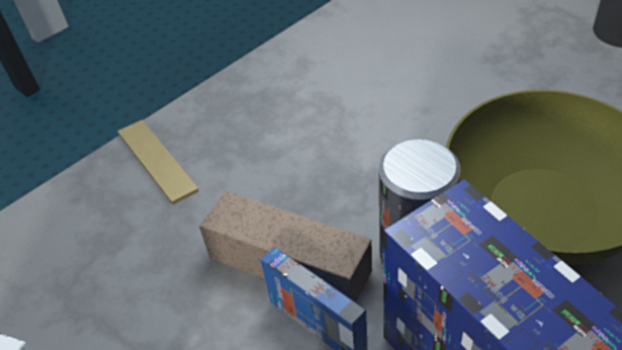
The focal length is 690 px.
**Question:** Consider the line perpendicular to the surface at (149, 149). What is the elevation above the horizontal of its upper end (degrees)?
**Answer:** 90°

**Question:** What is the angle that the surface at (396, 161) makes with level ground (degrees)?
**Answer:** 0°

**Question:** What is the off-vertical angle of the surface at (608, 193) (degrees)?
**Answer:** 55°

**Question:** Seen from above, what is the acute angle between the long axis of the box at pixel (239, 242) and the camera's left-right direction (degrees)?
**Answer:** 27°

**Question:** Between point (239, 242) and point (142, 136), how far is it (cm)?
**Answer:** 22.5 cm

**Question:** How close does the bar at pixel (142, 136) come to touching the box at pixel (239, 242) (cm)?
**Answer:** 5.9 cm

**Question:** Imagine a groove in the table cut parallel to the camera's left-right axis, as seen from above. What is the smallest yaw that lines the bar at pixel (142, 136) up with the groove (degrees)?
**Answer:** 56°

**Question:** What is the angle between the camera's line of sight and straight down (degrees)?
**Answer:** 44°

